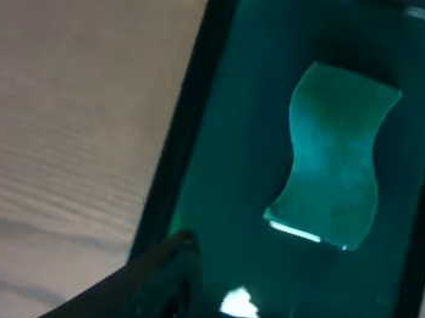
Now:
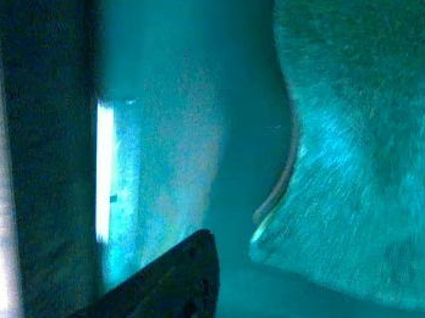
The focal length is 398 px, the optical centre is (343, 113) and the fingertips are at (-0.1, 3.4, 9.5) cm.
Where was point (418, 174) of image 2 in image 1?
[348, 174]
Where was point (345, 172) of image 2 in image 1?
[314, 173]
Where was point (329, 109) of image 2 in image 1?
[308, 146]
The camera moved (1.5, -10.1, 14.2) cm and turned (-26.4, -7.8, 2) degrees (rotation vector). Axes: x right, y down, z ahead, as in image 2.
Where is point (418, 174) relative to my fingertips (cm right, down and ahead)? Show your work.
Same point in image 1: (348, 174)
Lens distortion: small
Corrected for the turn = (348, 174) rotated by (26.4, 7.8, -2) degrees = (404, -16)
Parallax in y = -16 − 174 = -190 px
Pixels from centre = -16 − 113 = -129 px
Depth = (focal length × move down − pixels from centre × move ahead) ÷ parallax = (398 × (-10.1) − (-129) × 14.2) ÷ (-190) = (-4019.8 − (-1831.8)) ÷ (-190) = -2188 ÷ (-190) = 11.5 cm
Right of the camera = (x − centre x) × depth ÷ focal length = (418 − 343) × 11.5 ÷ 398 = 2.2 cm
Down from the camera = (y − centre y) × depth ÷ focal length = (174 − 113) × 11.5 ÷ 398 = 1.8 cm
From the fingertips = (right, down, depth) − fingertips = (2.2, 1.8, 11.5) − (-0.1, 3.4, 9.5) = (2.3, -1.6, 2.0) cm
If I closed now, would that point be between the fingertips? no
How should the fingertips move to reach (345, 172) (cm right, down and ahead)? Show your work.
Same point in image 1: (314, 173)
Lens distortion: small
Corrected for the turn = (314, 173) rotated by (26.4, 7.8, -2) degrees = (368, -15)
Parallax in y = -15 − 172 = -187 px
Pixels from centre = -15 − 113 = -128 px
Depth = (focal length × move down − pixels from centre × move ahead) ÷ parallax = (398 × (-10.1) − (-128) × 14.2) ÷ (-187) = (-4019.8 − (-1817.6)) ÷ (-187) = -2202.2 ÷ (-187) = 11.8 cm
Right of the camera = (x − centre x) × depth ÷ focal length = (345 − 343) × 11.8 ÷ 398 = 0.1 cm
Down from the camera = (y − centre y) × depth ÷ focal length = (172 − 113) × 11.8 ÷ 398 = 1.7 cm
From the fingertips = (right, down, depth) − fingertips = (0.1, 1.7, 11.8) − (-0.1, 3.4, 9.5) = (0.2, -1.7, 2.3) cm
If I closed now, would that point be between the fingertips? no
